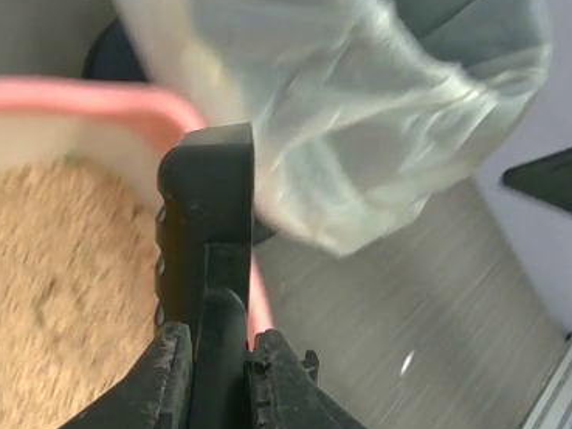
Prompt: Roughly how far is the spot at pixel <568, 360> from the spot at pixel <478, 25> in the actual scene? Roughly is fine.
Response: 22 inches

Prompt: From the camera, how far is the spot at pixel <123, 8>? Roughly is fine.
Response: 17 inches

Prompt: Seen from the camera, which is farther off, the spot at pixel <242, 242> or the spot at pixel <547, 163>?
Response: the spot at pixel <547, 163>

